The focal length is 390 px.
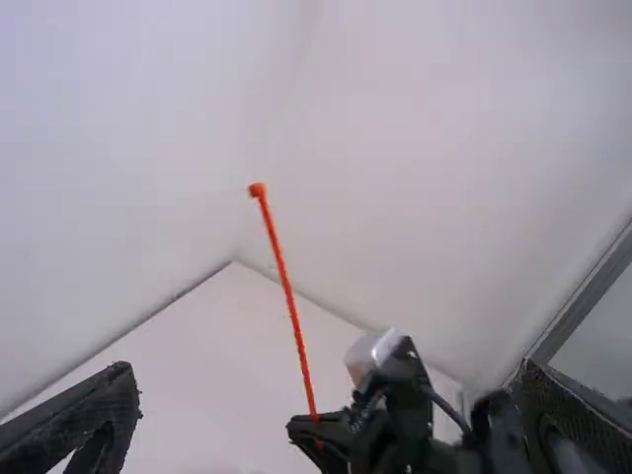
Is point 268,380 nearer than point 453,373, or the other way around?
point 268,380

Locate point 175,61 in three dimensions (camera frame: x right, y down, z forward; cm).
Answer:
(-20.4, -24.5, 52.2)

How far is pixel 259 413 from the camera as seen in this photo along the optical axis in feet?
2.165

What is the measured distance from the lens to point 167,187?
63.7 cm

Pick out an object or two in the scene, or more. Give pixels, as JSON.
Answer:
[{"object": "tie", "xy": [287, 290]}]

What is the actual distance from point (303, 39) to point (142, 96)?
474 millimetres

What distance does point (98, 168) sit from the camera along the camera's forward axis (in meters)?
0.481

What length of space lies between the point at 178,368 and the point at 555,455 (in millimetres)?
692

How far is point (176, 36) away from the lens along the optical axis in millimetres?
502

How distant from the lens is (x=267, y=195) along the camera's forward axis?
39.71 inches

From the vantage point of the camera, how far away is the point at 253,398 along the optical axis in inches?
26.90

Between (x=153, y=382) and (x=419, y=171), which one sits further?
(x=419, y=171)

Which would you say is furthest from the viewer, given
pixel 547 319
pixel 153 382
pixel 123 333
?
pixel 547 319

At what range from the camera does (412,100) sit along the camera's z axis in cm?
84.1

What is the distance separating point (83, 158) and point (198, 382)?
0.412 m

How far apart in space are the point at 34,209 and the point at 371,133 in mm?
667

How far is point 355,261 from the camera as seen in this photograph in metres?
0.990

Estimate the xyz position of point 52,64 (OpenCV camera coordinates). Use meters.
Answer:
(-0.265, -0.172, 0.373)
